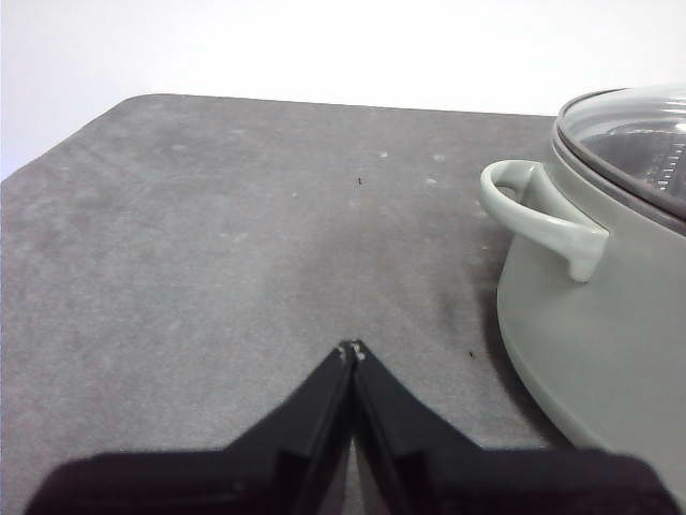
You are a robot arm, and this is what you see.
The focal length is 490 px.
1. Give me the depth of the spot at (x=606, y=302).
0.194 metres
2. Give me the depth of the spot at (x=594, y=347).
0.204 metres
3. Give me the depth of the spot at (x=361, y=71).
0.722 metres
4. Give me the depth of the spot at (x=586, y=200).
0.201 metres
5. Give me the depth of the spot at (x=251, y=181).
0.497 metres
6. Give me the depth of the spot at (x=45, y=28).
0.702 metres
